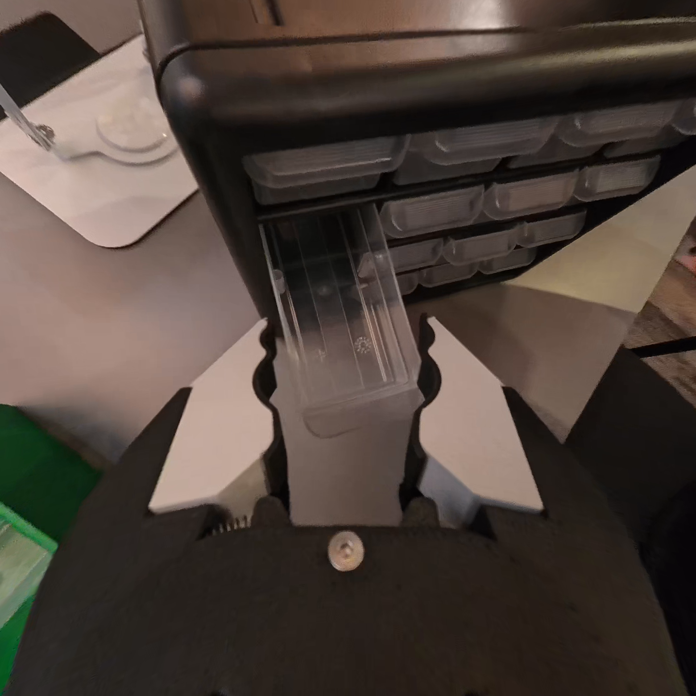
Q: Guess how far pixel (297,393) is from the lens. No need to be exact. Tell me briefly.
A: Maybe 15 centimetres.
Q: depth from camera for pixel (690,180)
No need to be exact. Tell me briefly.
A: Roughly 39 centimetres.
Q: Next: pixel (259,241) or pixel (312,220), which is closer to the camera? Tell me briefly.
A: Pixel (259,241) is closer to the camera.
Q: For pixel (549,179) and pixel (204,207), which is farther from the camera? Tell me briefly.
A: Pixel (204,207) sits farther back.
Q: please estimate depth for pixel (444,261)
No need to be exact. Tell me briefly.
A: It's roughly 23 centimetres from the lens.
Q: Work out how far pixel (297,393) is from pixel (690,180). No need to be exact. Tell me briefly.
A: About 60 centimetres, straight-line.
